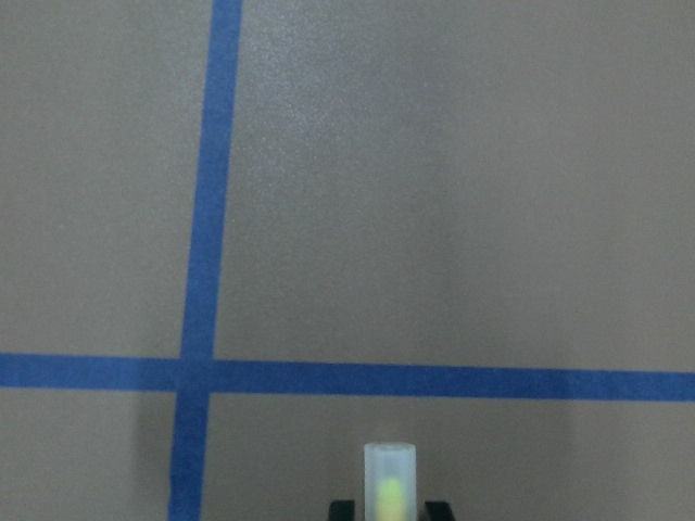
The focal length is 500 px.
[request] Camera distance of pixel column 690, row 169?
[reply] 190 millimeters.
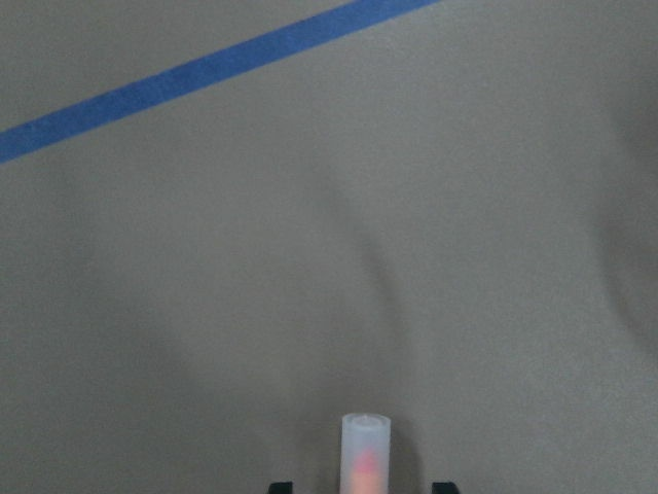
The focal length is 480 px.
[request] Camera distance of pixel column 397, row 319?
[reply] 164 millimeters.
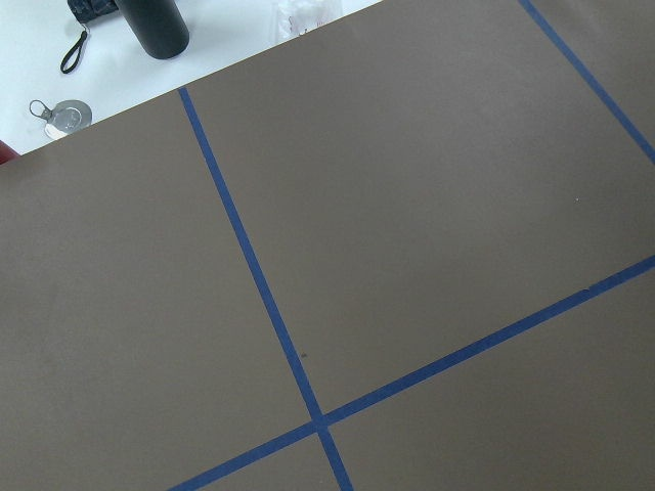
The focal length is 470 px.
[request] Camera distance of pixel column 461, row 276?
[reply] 451 millimeters.
